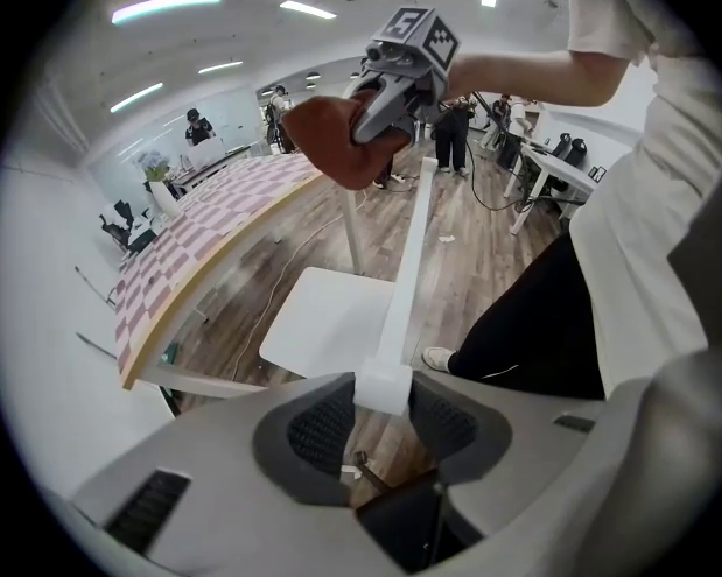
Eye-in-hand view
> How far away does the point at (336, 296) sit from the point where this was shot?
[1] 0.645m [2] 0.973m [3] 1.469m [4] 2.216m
1
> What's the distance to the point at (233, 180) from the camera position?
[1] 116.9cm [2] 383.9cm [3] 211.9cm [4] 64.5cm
4
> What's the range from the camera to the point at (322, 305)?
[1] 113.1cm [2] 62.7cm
2
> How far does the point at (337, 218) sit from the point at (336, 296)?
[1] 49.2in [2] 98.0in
1
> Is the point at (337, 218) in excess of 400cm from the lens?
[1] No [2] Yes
1
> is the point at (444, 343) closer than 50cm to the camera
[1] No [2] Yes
1
